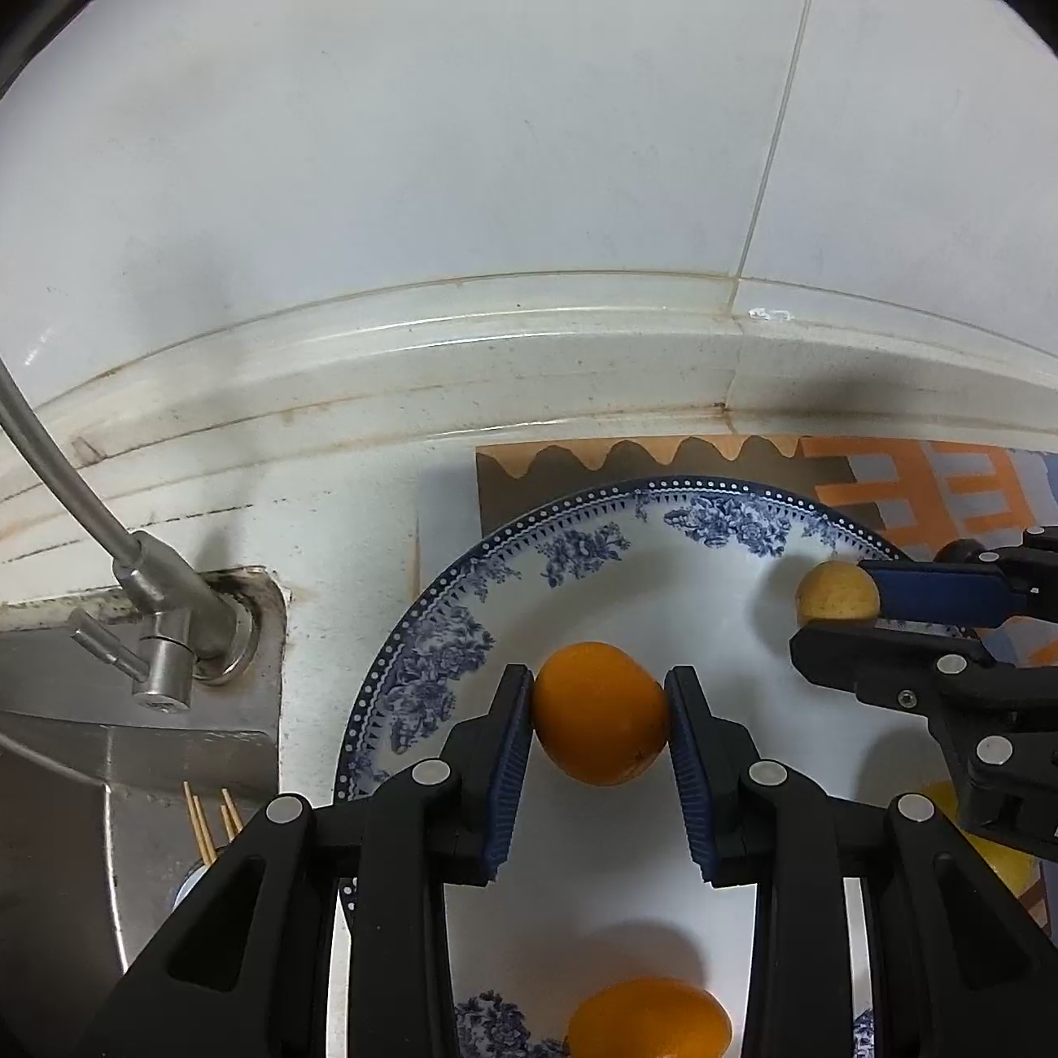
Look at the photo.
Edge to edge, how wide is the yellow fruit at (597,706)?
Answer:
about 3.3 cm
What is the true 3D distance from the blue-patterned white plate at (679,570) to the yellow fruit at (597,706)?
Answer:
about 6.8 cm
